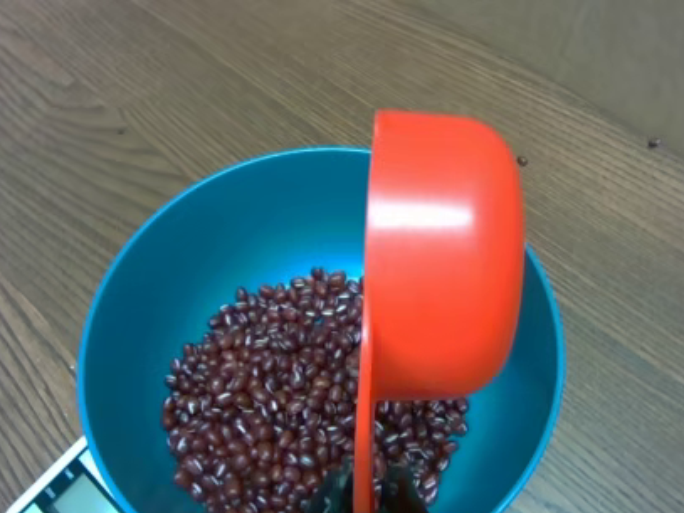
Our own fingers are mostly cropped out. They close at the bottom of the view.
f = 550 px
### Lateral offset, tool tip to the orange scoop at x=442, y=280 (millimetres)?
To be in line with the orange scoop at x=442, y=280, the fingertips should slide 11 millimetres to the right.

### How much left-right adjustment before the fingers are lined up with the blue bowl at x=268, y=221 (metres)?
Seen from the wrist camera, the blue bowl at x=268, y=221 is offset from the fingertips by 0.05 metres to the left.

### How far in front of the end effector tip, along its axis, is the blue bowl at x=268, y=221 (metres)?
The remaining forward travel before the fingers are even with the blue bowl at x=268, y=221 is 0.17 metres.

